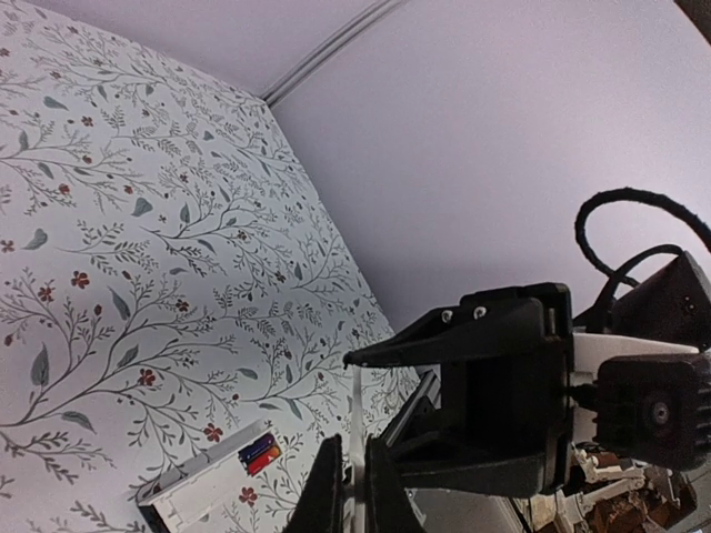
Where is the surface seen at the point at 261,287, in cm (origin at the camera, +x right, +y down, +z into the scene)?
(-11.1, 3.2, 45.5)

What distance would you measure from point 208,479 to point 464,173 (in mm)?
667

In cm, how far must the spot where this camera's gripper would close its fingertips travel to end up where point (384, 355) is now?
4.1

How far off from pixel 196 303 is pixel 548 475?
0.327 metres

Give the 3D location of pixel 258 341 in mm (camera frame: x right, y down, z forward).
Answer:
(-102, 87, 398)

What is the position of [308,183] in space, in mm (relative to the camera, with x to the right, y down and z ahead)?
(-90, -158, 761)

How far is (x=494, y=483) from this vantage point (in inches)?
4.92

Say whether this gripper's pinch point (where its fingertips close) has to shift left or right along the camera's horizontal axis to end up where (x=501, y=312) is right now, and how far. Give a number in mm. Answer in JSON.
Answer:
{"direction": "right", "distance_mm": 58}

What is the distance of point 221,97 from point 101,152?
0.364 m

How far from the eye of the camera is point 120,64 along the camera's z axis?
421 mm

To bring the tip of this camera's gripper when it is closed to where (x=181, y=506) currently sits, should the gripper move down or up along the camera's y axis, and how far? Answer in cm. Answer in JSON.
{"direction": "down", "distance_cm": 11.3}

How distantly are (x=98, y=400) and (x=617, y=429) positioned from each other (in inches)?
11.77

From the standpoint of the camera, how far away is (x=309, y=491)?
2.66 inches

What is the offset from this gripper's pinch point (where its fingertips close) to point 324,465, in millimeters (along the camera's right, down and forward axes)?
(-7, -5, -16)

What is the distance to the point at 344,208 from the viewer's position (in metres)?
0.809

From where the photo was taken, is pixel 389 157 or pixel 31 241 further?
pixel 389 157

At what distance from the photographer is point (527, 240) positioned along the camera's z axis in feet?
2.212

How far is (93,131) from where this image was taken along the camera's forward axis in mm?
333

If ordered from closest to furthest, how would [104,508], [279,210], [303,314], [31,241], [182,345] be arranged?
[104,508]
[31,241]
[182,345]
[303,314]
[279,210]

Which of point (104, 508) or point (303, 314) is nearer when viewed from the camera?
point (104, 508)

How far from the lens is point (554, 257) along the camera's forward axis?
0.655 m

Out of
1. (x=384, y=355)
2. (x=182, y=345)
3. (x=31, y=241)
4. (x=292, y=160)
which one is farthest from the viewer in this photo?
(x=292, y=160)

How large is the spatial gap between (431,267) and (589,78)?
20.22 inches

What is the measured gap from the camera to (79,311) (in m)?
0.239

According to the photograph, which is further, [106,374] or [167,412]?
[167,412]

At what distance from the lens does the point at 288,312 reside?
47.2 centimetres

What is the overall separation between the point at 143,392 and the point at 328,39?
0.807 meters
